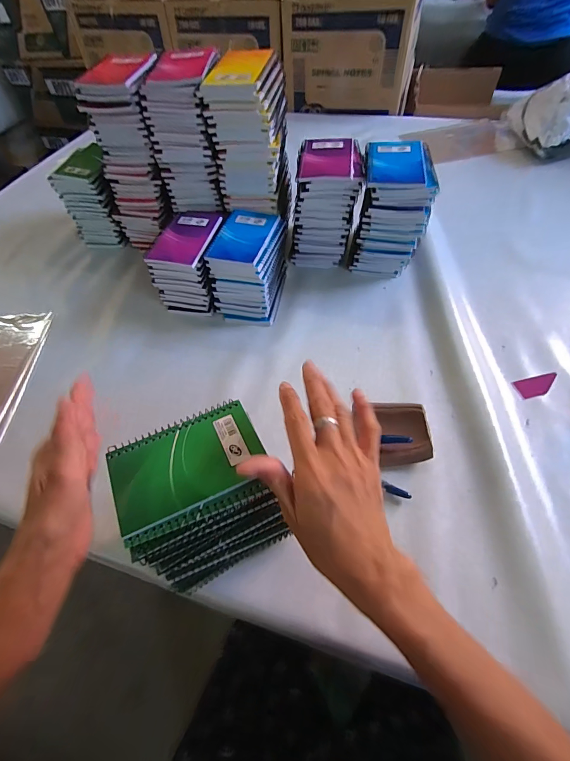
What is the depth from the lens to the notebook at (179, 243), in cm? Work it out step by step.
Opposite edges: (145, 261), (223, 216)
Real size parallel to the image plane ≈ 14.3 cm
Size in pixels = √((223 − 145)² + (261 − 216)²) = 90 px
Focal length ≈ 360 px
Depth = focal length × real size / size in pixels = 360 × 14.3 / 90 = 57.2 cm
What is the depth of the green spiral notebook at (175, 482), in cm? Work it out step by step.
Opposite edges: (113, 501), (256, 433)
Real size parallel to the image plane ≈ 13.9 cm
Size in pixels = √((256 − 113)² + (501 − 433)²) = 158 px
Depth = focal length × real size / size in pixels = 360 × 13.9 / 158 = 31.7 cm
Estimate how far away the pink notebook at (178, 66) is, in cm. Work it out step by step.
Opposite edges: (146, 81), (218, 52)
Real size parallel to the image plane ≈ 11.6 cm
Size in pixels = √((218 − 146)² + (81 − 52)²) = 78 px
Depth = focal length × real size / size in pixels = 360 × 11.6 / 78 = 53.5 cm
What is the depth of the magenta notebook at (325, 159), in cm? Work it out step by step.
Opposite edges: (298, 159), (362, 158)
Real size parallel to the image plane ≈ 10.3 cm
Size in pixels = √((362 − 298)² + (159 − 158)²) = 64 px
Depth = focal length × real size / size in pixels = 360 × 10.3 / 64 = 57.9 cm
